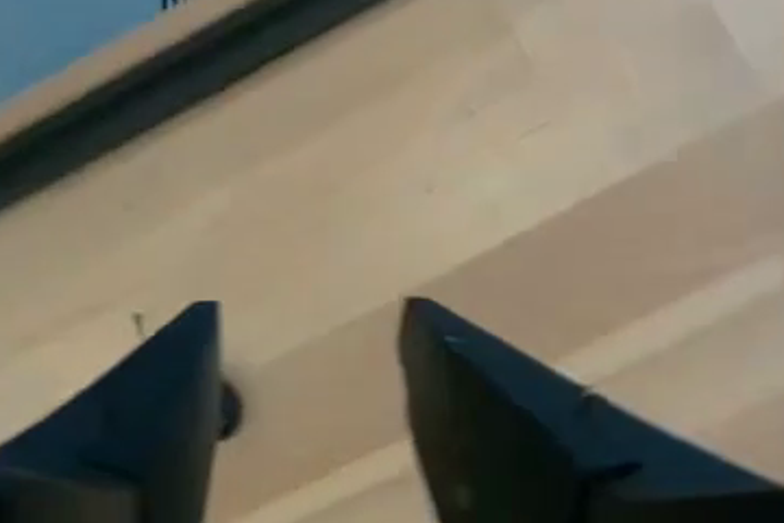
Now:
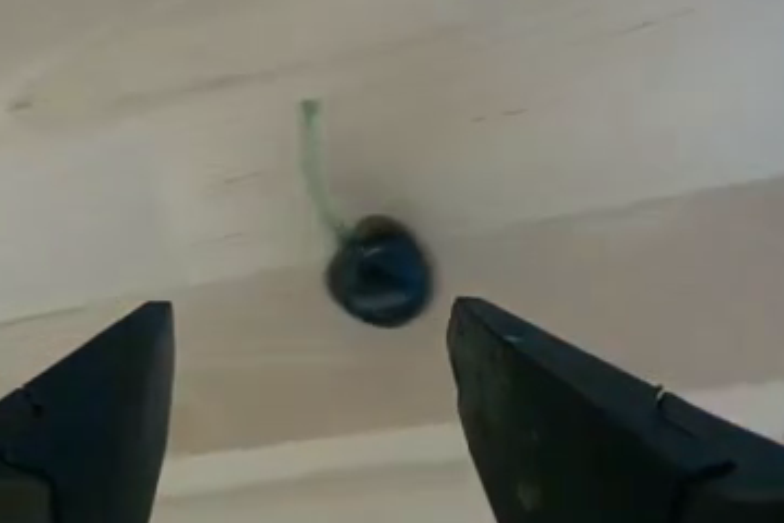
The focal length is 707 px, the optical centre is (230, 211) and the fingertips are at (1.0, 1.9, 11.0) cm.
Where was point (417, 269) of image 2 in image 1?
[232, 402]
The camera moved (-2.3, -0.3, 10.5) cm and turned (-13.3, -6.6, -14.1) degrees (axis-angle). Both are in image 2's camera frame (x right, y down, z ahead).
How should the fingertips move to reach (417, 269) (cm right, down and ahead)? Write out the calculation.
In image 1: (232, 402)
Lens distortion: small
With the camera's turn undone = (232, 402) rotated by (13.3, 6.6, 14.1) degrees = (286, 240)
Disparity in x = 286 - 417 = -131 px
Pixels from centre = 286 - 230 = 56 px
Depth = (focal length * move right - pixels from centre * move ahead) / disparity = (707 * (-2.3) - 56 * 10.5) / (-131) = (-1626.1 - 588) / (-131) = -2214.1 / (-131) = 16.9 cm
Right of the camera = (x - centre x) * depth / focal length = (417 - 230) * 16.9 / 707 = 4.5 cm
Down from the camera = (y - centre y) * depth / focal length = (269 - 211) * 16.9 / 707 = 1.4 cm
Offset = (right, down, depth) - fingertips = (4.5, 1.4, 16.9) - (1.0, 1.9, 11.0) = (3.5, -0.5, 5.9) cm
Would closing now pinch that exact spot? no
